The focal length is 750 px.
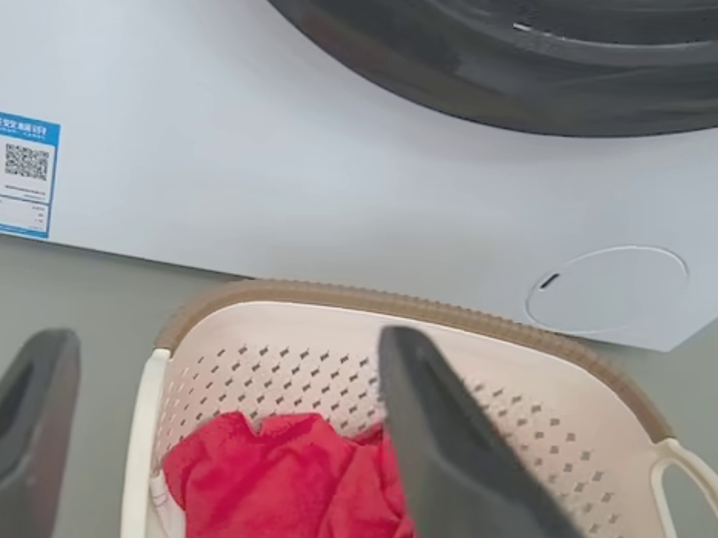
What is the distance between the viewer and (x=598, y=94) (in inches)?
17.29

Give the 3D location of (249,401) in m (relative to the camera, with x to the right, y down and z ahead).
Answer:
(-0.074, 0.089, 0.497)

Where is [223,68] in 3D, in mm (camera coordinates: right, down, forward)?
(-79, -116, 433)

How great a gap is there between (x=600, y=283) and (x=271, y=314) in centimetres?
29.7

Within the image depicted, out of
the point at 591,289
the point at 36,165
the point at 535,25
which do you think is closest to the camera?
the point at 535,25

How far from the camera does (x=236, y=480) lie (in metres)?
0.482

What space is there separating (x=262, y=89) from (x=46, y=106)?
0.446 feet

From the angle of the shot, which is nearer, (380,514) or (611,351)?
(380,514)

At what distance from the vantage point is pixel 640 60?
428mm

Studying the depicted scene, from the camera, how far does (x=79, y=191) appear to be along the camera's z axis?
0.509 meters

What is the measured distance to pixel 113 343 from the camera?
1.761ft

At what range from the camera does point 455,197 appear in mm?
530

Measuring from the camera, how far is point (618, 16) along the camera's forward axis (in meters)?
0.412

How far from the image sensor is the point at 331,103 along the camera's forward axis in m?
0.458

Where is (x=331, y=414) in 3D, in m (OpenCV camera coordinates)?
(-0.021, 0.101, 0.520)

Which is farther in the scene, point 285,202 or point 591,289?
point 591,289

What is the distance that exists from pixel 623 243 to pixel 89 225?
391mm

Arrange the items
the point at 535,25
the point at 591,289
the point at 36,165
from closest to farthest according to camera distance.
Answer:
the point at 535,25 → the point at 36,165 → the point at 591,289

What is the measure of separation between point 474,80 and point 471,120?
26mm

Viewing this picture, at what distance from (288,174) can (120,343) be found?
0.179 metres

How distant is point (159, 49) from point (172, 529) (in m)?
0.294

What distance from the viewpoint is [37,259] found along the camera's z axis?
0.558m
